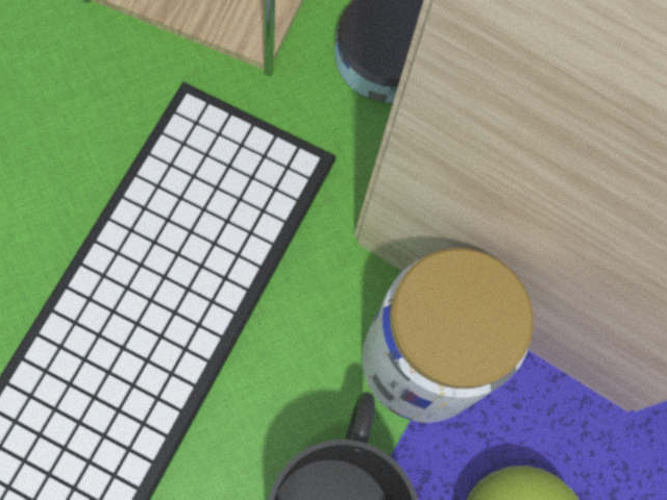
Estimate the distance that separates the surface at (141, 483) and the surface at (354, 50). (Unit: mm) 344 millimetres
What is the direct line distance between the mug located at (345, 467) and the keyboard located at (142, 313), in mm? 175 millimetres
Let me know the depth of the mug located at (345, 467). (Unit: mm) 626 millimetres
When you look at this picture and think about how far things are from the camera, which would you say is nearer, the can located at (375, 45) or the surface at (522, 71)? the surface at (522, 71)
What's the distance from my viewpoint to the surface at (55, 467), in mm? 604 millimetres
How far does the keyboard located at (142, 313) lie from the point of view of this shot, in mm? 639 millimetres
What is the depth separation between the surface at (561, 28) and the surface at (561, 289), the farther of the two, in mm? 197 millimetres
